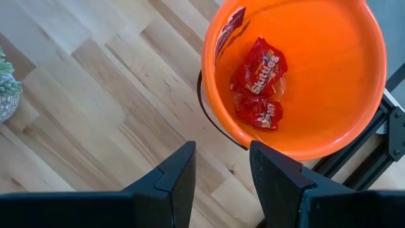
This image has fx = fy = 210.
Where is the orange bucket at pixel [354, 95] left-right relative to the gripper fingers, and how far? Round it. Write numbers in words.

Fourteen centimetres to the right

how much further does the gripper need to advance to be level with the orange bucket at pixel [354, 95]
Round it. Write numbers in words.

Ten centimetres

